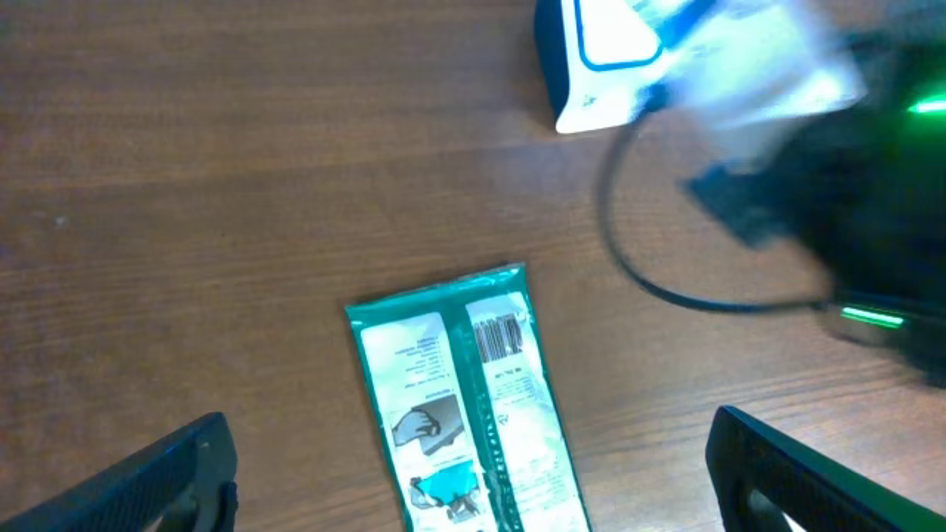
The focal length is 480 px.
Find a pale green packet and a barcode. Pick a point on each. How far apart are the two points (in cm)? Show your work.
Pale green packet: at (448, 342), depth ≈ 36.1 cm
Barcode: at (497, 331), depth ≈ 37.1 cm
Gap in the image plane ≈ 3.8 cm
Depth gap = 37.1 − 36.1 = 1.0 cm
Straight-line distance = √(gap in the image plane² + depth gap²) = √(3.8² + 1.0²) = 3.9 cm
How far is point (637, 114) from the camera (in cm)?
43.2
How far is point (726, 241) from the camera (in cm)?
44.4
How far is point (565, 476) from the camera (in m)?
0.367
